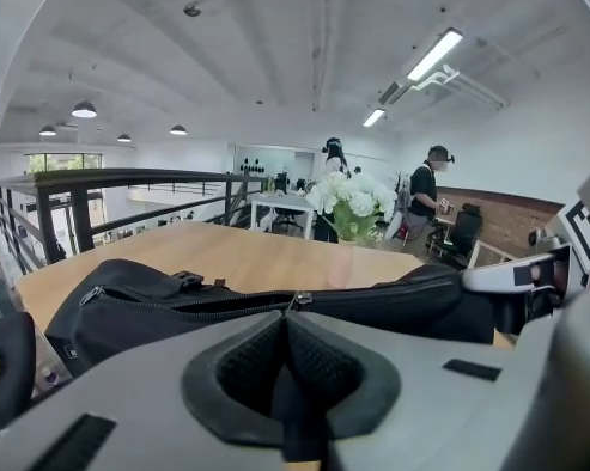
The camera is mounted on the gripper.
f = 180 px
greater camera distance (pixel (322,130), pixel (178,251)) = pixel (322,130)
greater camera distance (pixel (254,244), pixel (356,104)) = pixel (356,104)
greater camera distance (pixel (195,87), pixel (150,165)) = pixel (150,165)
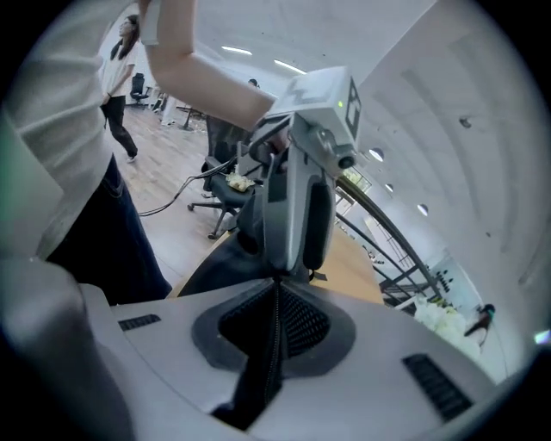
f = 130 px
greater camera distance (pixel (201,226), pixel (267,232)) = pixel (201,226)
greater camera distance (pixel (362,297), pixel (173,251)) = pixel (173,251)
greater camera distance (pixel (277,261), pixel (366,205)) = pixel (366,205)
